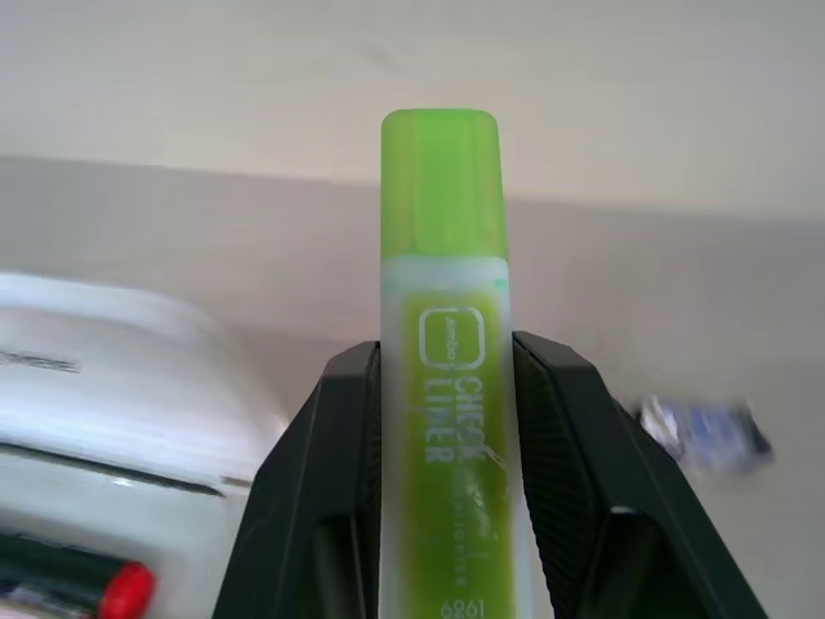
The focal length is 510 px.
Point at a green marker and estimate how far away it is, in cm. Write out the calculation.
Location: (449, 360)
Opposite edges: (382, 364), (512, 364)
Apparent size = 512 - 382 = 130 px
True size ≈ 2.2 cm
Distance from the camera = focal length · true size / apparent size = 510 · 2.2 / 130 = 8.6 cm
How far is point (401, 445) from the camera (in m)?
0.084
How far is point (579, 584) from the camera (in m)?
0.064
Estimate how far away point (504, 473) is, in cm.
8.3
